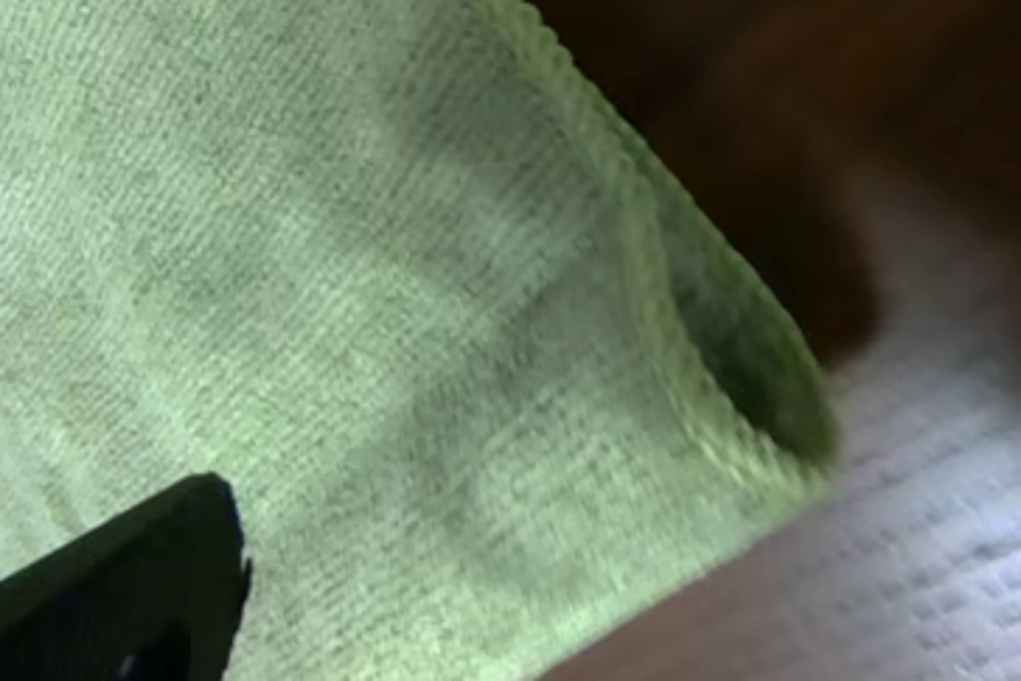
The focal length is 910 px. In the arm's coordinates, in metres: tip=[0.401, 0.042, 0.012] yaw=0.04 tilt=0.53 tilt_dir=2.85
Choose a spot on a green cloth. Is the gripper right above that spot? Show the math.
Green cloth: pixel (262, 236)
Where the gripper would land: (686, 487)
Offset right in the picture ≈ -0.070 m
Offset up in the picture ≈ 0.020 m
Picture right, in the arm's axes = (cos(yaw), sin(yaw)) = (cos(0.04), sin(0.04)) = (0.999, 0.040)
Picture up, in the arm's axes = (-sin(yaw), cos(yaw)) = (-0.040, 0.999)
Move = offset right · picture right + offset up · picture up = -0.070 · (0.999, 0.040) + 0.020 · (-0.040, 0.999) = (-0.071, 0.017) m
Target = tip + move = (0.401, 0.042) + (-0.071, 0.017) = (0.330, 0.059) m
Length of the move = √((-0.071)² + 0.017²) = 0.073 m
Lined up (within 0.02 m)? 0.073 ≥ 0.02, so no
